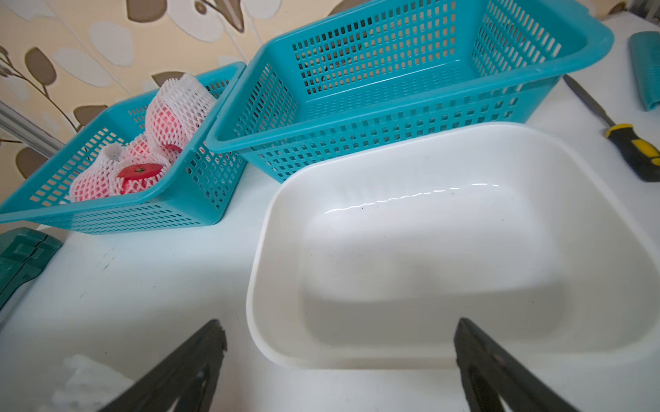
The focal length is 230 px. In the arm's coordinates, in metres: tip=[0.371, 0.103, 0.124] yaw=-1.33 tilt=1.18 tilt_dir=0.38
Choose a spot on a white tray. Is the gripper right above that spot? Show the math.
White tray: pixel (471, 222)
Where the gripper would land: (380, 369)
Error right in the image ≈ 0.097 m
Error up in the image ≈ 0.104 m
Image right, in the arm's axes = (cos(yaw), sin(yaw)) = (cos(-1.33), sin(-1.33)) = (0.238, -0.971)
Image up, in the arm's axes = (-sin(yaw), cos(yaw)) = (0.971, 0.238)
Move = error right * image right + error up * image up = 0.097 * (0.238, -0.971) + 0.104 * (0.971, 0.238) = (0.124, -0.069) m
New position = tip + move = (0.371, 0.103) + (0.124, -0.069) = (0.495, 0.034) m
Distance to move = sqrt(0.124^2 + (-0.069)^2) = 0.142 m
Lined up (within 0.02 m)? 0.142 >= 0.02, so no
